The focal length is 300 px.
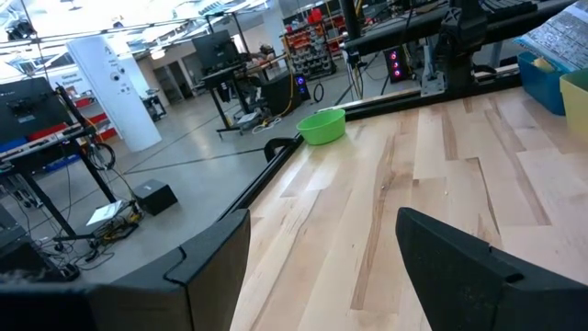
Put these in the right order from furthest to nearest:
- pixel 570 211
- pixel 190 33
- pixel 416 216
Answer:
pixel 190 33
pixel 570 211
pixel 416 216

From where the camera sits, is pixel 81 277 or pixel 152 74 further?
pixel 152 74

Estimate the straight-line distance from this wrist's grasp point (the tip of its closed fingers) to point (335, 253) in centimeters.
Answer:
25.8

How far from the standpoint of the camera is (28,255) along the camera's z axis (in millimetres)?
2422

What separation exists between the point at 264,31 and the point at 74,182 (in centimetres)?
393.4

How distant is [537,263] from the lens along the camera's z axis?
0.253 m

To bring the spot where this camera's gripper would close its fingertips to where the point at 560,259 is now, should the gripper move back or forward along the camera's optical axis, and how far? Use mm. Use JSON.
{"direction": "forward", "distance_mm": 139}

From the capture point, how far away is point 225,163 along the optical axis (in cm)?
374.7

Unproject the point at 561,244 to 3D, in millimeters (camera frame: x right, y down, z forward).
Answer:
(235, 67, 261)

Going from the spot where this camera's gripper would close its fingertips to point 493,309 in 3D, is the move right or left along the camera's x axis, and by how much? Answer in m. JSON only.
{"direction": "right", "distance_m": 0.031}

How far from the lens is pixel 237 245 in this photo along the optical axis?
89mm

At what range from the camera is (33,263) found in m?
2.438

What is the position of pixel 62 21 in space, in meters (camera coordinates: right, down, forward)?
(-3.511, -2.206, 4.421)

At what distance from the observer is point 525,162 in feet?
1.253

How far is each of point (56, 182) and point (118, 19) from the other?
2.798 meters

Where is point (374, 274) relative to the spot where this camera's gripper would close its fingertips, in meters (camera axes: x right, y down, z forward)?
(0.070, 0.089, 0.195)

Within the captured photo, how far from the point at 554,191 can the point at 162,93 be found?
614.0cm

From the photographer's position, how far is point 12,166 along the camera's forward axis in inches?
102.32

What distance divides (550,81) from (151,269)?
2.016 feet

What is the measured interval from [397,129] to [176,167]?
4.037 m

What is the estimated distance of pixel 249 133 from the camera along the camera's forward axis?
4.519 m

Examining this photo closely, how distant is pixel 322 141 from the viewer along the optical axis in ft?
2.290

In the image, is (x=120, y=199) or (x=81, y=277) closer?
(x=81, y=277)

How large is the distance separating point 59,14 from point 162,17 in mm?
1453

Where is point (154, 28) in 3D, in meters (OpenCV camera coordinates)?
(-2.501, -2.476, 5.198)

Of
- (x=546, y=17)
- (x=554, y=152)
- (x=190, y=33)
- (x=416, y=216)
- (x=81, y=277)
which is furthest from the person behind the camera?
(x=190, y=33)
